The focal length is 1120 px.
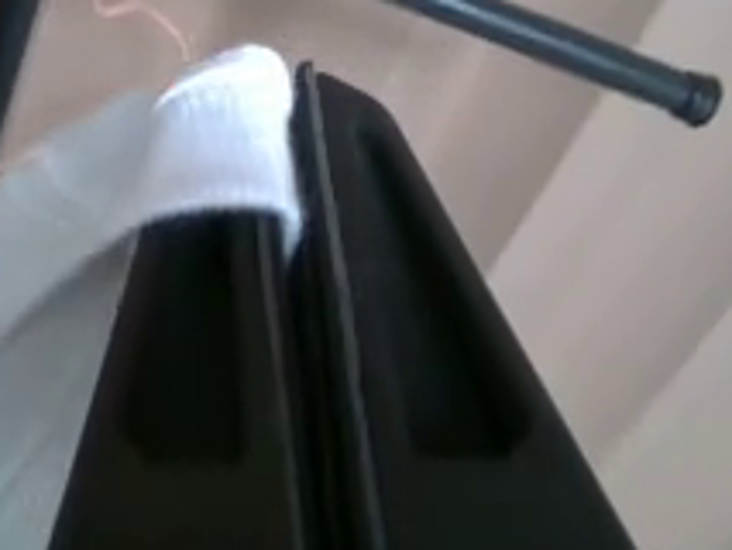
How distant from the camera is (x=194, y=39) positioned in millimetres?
761

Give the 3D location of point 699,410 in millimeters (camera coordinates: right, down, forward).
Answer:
(264, 106, 967)

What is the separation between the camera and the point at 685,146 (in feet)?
2.629

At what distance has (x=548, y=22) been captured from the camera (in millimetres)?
496

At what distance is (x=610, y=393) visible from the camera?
0.956 metres

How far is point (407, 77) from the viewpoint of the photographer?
779 millimetres

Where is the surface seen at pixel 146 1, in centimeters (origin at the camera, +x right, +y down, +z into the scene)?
(-14.9, -18.5, 73.3)

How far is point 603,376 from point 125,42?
0.468m

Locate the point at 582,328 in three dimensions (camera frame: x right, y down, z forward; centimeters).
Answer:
(16.5, 3.9, 91.4)

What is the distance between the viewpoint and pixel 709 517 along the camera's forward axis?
41.24 inches

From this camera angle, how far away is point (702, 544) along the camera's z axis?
1.071 metres

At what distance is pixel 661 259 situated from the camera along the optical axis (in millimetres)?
868

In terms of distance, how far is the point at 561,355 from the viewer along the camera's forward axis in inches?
36.80
